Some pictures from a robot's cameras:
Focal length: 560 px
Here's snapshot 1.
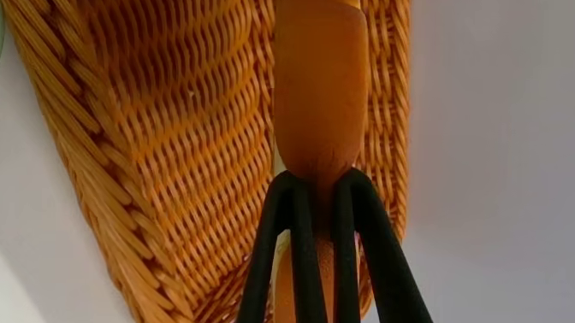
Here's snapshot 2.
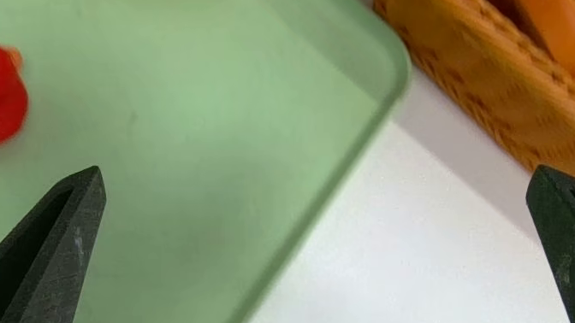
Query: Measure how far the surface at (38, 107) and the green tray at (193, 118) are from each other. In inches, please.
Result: 3.1
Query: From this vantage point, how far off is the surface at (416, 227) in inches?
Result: 12.9
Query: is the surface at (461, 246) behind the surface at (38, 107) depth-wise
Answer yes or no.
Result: Yes
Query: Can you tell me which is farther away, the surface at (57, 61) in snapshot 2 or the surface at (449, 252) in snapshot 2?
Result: surface at (449, 252) in snapshot 2
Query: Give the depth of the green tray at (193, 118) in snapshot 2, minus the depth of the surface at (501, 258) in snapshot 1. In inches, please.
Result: -1.9
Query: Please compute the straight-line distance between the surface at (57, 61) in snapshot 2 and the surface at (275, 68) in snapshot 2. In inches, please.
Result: 4.7
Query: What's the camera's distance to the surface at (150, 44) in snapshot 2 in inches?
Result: 12.0
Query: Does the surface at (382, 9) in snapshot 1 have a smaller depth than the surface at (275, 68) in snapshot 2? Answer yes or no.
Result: Yes
